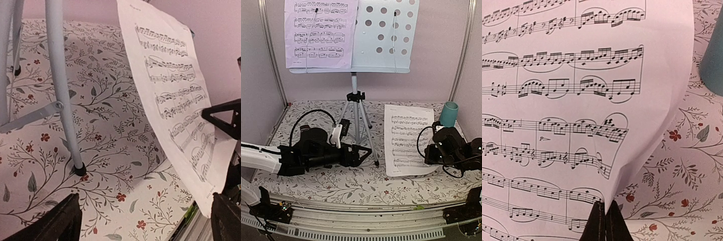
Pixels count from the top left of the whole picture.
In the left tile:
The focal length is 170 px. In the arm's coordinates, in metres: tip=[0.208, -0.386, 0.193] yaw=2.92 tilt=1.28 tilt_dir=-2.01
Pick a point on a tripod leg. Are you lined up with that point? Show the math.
Tripod leg: at (62, 100)
Spot straight below the gripper: (72, 224)
Gap right in the image ≈ -0.070 m
Gap up in the image ≈ 0.086 m
Image right, in the arm's axes = (cos(yaw), sin(yaw)) = (cos(2.92), sin(2.92)) = (-0.976, 0.220)
Image up, in the arm's axes = (-sin(yaw), cos(yaw)) = (-0.220, -0.976)
Move = gap right × image right + gap up × image up = -0.070 × (-0.976, 0.220) + 0.086 × (-0.220, -0.976) = (0.049, -0.099) m
Target = tip + move = (0.208, -0.386) + (0.049, -0.099) = (0.257, -0.485) m
Length of the move = √(0.049² + (-0.099)²) = 0.110 m
Lined up (within 0.02 m)? 0.110 ≥ 0.02, so no
